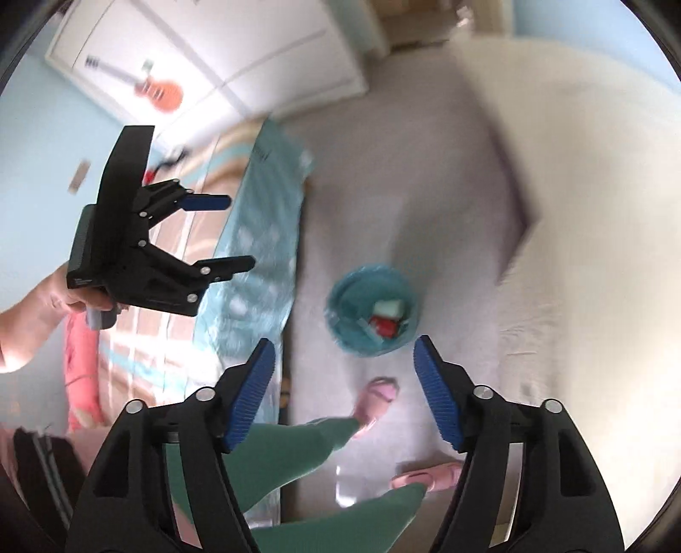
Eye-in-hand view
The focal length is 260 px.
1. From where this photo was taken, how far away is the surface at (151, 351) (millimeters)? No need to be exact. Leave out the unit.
769
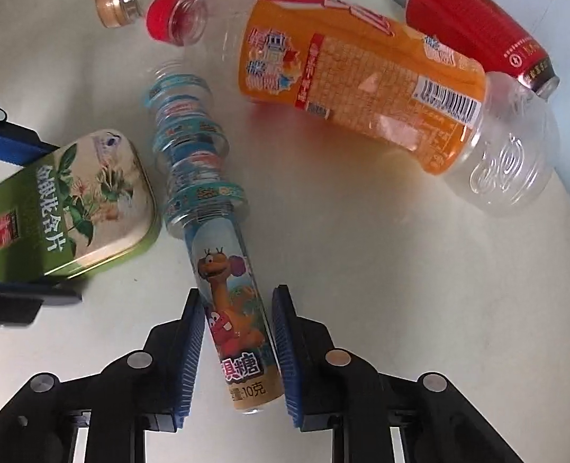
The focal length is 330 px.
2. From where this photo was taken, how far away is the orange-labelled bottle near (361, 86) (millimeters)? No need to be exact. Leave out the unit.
126
